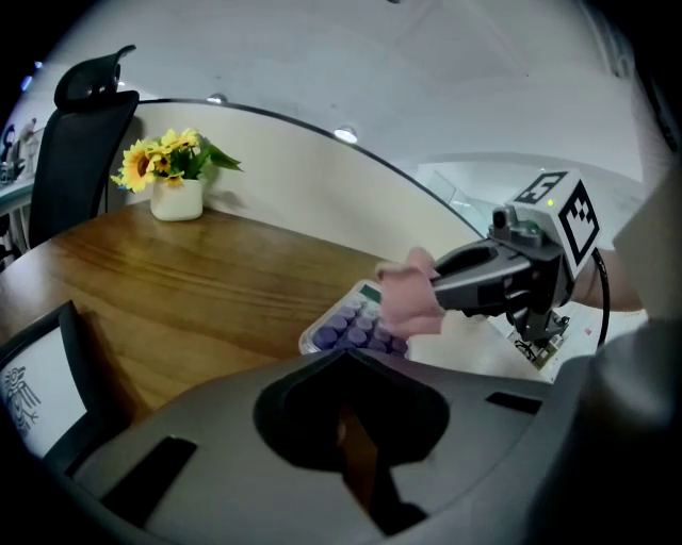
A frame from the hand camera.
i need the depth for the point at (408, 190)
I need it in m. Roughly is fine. 0.44 m
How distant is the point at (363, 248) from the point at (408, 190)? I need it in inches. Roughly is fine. 9 in
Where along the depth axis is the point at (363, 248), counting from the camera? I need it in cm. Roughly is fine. 50 cm
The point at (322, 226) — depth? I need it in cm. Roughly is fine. 43 cm
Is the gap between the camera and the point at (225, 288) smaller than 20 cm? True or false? true
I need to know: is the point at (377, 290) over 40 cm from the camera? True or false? false
